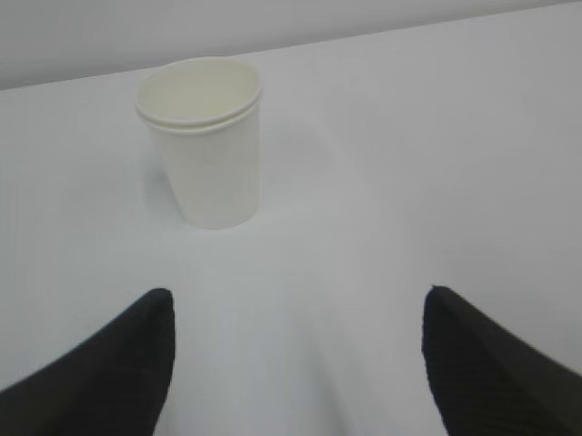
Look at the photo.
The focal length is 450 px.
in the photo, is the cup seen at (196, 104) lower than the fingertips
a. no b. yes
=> a
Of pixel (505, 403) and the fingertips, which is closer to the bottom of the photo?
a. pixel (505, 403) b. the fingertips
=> a
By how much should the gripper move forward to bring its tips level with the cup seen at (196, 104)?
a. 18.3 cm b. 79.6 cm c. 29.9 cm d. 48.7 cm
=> a
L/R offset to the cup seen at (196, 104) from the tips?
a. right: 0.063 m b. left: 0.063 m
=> b
